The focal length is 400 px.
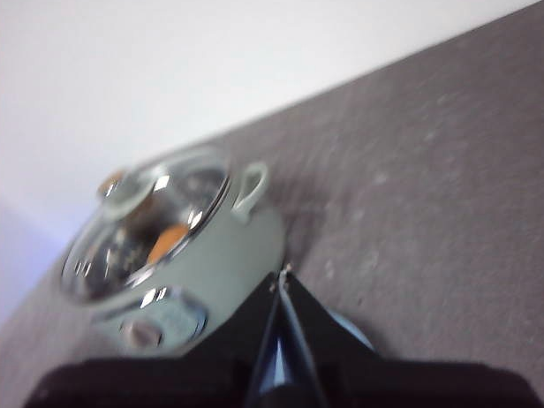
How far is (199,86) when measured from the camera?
877 mm

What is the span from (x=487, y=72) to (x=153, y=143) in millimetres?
767

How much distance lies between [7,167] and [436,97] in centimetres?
118.9

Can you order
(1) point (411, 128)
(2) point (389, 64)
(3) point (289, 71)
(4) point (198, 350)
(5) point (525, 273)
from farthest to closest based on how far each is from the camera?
(3) point (289, 71) > (2) point (389, 64) > (1) point (411, 128) > (5) point (525, 273) > (4) point (198, 350)

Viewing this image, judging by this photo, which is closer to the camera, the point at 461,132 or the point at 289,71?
the point at 461,132

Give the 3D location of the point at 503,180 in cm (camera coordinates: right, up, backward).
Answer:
(23.5, 2.4, -40.2)

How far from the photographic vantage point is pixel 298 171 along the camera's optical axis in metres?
0.635

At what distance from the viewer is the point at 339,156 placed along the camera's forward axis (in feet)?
1.981

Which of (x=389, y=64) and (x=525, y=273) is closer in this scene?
(x=525, y=273)

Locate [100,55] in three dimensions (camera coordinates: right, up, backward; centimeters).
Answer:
(-36.7, 31.9, -86.6)

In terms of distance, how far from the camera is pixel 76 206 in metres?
1.246

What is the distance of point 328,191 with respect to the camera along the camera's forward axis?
0.554 m

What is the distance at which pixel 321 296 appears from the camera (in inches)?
16.72

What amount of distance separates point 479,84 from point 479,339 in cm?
37.6

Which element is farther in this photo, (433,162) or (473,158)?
(433,162)

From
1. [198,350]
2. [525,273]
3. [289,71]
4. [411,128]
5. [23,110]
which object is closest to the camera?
[198,350]

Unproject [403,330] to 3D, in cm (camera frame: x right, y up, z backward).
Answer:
(11.5, -11.1, -34.7)

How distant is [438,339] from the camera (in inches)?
12.77

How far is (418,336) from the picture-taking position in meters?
0.335

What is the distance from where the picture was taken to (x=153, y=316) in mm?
387

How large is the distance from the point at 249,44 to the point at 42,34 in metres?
0.451

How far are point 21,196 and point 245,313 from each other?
1.199 m

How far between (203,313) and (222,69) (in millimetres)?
584
